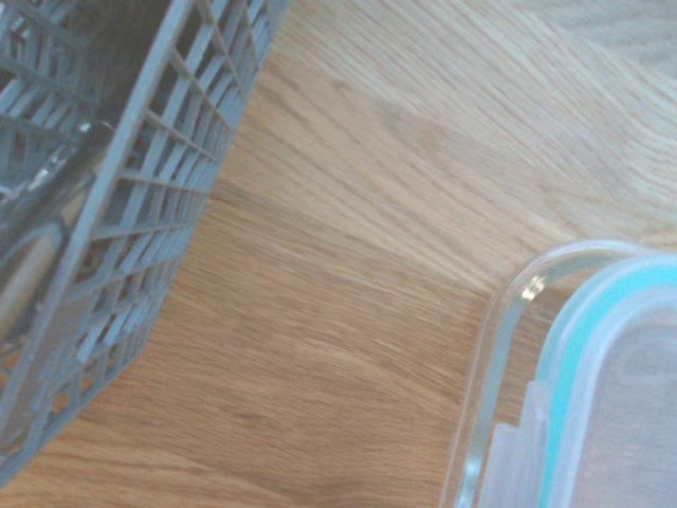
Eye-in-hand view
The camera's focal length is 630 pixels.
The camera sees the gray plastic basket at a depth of 5.2 inches.
